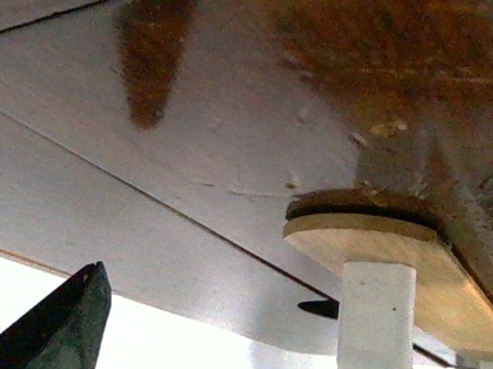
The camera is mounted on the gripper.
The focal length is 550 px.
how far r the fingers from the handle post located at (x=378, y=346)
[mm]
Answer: 19 mm
